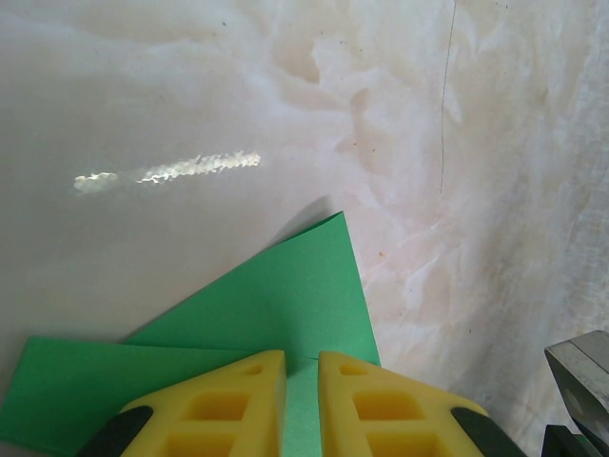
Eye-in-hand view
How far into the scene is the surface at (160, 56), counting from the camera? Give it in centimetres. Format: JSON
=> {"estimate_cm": 6.5}
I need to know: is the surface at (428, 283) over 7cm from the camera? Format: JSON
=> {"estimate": true}
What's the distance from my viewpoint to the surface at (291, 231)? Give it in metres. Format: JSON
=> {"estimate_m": 0.091}
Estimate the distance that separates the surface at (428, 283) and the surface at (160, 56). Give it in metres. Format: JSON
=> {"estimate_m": 0.112}
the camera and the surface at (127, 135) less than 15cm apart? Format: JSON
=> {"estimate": true}
